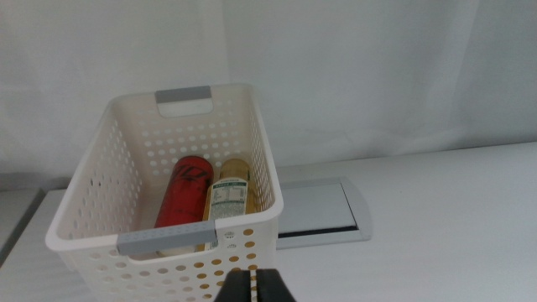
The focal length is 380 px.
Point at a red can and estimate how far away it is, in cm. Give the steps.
Location: (190, 179)
Edge pixels: (167, 188), (205, 200)
Size in pixels = √((205 − 167)² + (200 − 188)²) = 40 px
Physical size ≈ 4.5 cm
Depth = focal length × physical size ÷ size in pixels = 380 × 4.5 ÷ 40 = 42.8 cm
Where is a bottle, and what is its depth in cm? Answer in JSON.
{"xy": [232, 196], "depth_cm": 41.5}
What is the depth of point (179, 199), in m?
0.418
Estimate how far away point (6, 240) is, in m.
0.504
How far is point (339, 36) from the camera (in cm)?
48.2
